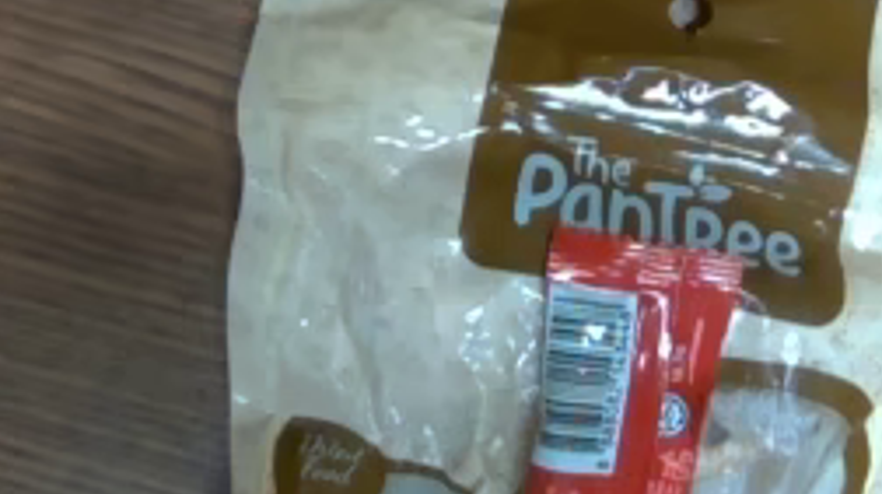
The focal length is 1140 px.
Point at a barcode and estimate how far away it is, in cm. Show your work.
Pixel: (589, 313)
Edges: (576, 469), (594, 288)
Apparent size = √((594 - 576)² + (469 - 288)²) = 182 px
Real size ≈ 3.2 cm
Depth = focal length × real size / apparent size = 1140 × 3.2 / 182 = 20.0 cm
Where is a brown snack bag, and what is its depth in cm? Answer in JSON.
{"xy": [512, 82], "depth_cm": 20.2}
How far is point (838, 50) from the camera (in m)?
0.210
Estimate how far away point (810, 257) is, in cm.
20.4
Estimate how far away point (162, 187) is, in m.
0.225
